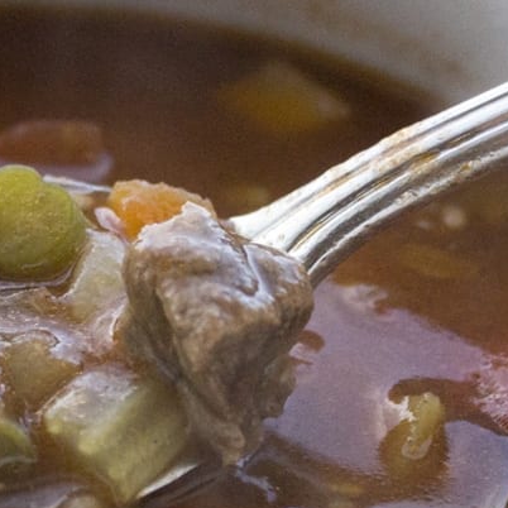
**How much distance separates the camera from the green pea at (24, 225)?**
In this image, the depth of the green pea at (24, 225) is roughly 16.0cm.

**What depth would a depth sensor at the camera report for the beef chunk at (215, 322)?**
Relative to the camera, the beef chunk at (215, 322) sits at a depth of 14.0cm.

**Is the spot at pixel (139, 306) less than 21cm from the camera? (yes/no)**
yes

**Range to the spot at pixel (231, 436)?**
From the lens, the spot at pixel (231, 436) is about 14.5cm away.

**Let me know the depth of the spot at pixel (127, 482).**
Along the camera's viewing axis, the spot at pixel (127, 482) is 14.5cm out.

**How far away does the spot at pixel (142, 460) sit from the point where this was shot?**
The spot at pixel (142, 460) lies at roughly 14.5cm from the camera.

